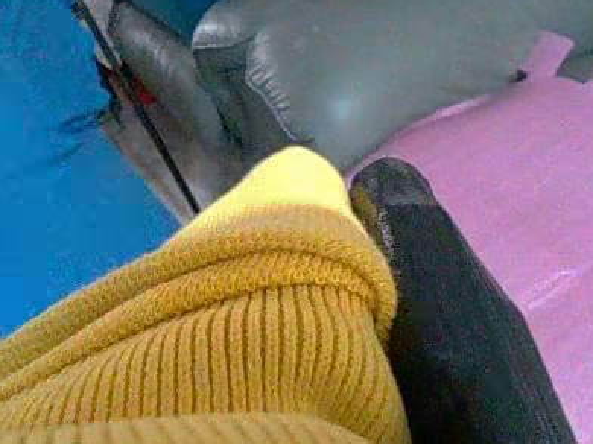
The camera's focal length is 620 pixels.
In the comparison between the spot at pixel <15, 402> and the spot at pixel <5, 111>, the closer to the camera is the spot at pixel <15, 402>.
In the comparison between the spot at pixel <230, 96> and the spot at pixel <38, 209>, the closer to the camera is the spot at pixel <38, 209>.
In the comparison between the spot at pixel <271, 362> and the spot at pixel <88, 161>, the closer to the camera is the spot at pixel <271, 362>.
